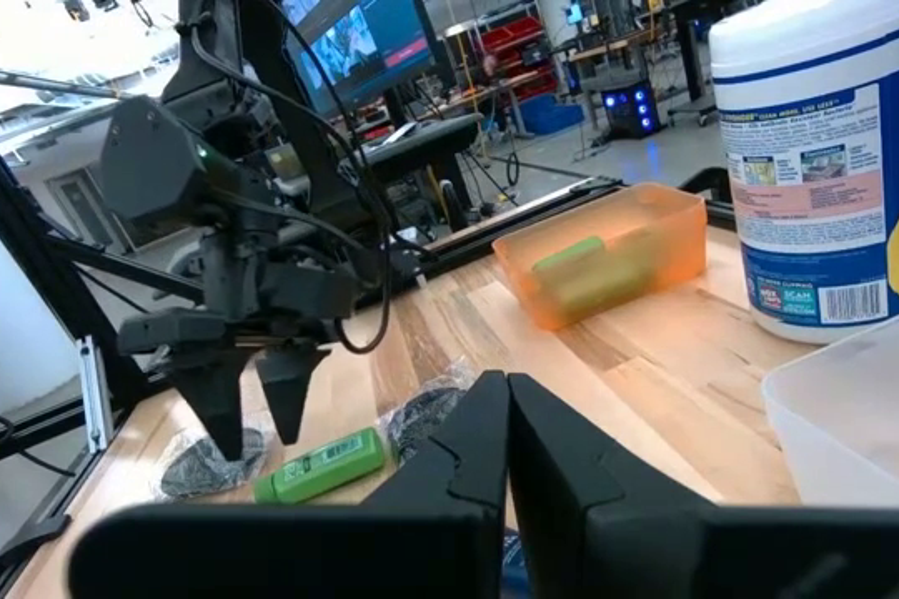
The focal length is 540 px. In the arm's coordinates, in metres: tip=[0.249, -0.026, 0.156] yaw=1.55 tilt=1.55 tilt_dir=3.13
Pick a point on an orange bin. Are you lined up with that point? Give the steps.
Orange bin: pixel (615, 250)
Going straight down, the gripper lands: below the picture
Error right in the picture: about 0.094 m
Error up in the picture: about 0.363 m
Picture right, in the arm's axes = (cos(yaw), sin(yaw)) = (cos(1.55), sin(1.55)) = (0.021, 1.000)
Picture up, in the arm's axes = (-sin(yaw), cos(yaw)) = (-1.000, 0.021)
Move = error right * picture right + error up * picture up = 0.094 * (0.021, 1.000) + 0.363 * (-1.000, 0.021) = (-0.361, 0.102) m
New position = tip + move = (0.249, -0.026) + (-0.361, 0.102) = (-0.112, 0.076) m
Distance to move = sqrt((-0.361)^2 + 0.102^2) = 0.375 m
Lined up (within 0.02 m)? 0.375 >= 0.02, so no
